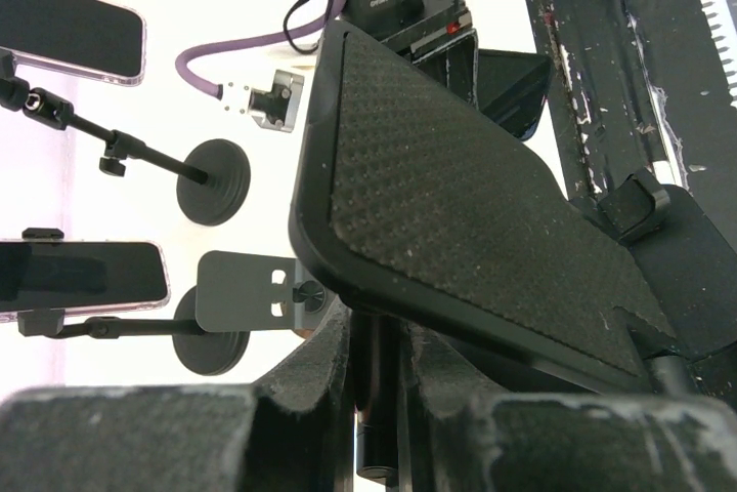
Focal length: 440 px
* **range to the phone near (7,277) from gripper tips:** 33 cm
